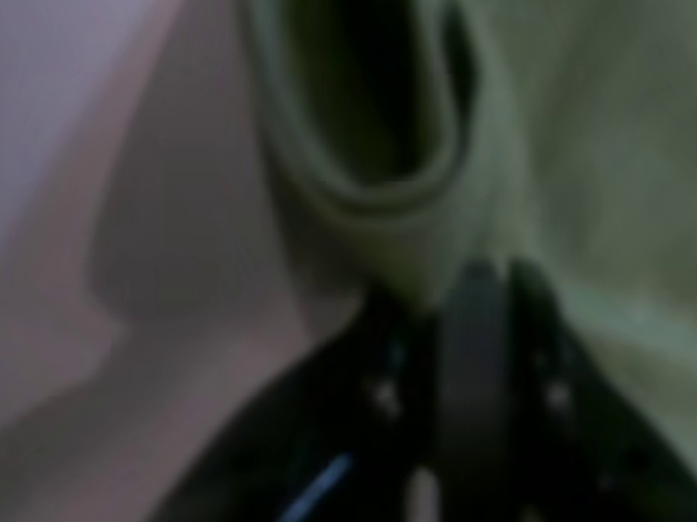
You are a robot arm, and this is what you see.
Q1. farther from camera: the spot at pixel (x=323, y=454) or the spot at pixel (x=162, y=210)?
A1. The spot at pixel (x=162, y=210).

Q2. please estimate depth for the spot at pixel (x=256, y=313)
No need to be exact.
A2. 0.14 m.

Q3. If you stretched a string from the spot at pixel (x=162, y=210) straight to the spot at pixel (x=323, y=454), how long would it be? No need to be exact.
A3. 0.07 m.

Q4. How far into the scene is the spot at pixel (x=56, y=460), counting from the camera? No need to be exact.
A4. 0.14 m.

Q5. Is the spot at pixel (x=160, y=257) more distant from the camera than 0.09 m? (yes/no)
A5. Yes.

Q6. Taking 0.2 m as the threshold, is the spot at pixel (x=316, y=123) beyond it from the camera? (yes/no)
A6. No.

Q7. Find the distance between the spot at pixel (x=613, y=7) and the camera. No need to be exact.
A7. 0.14 m.

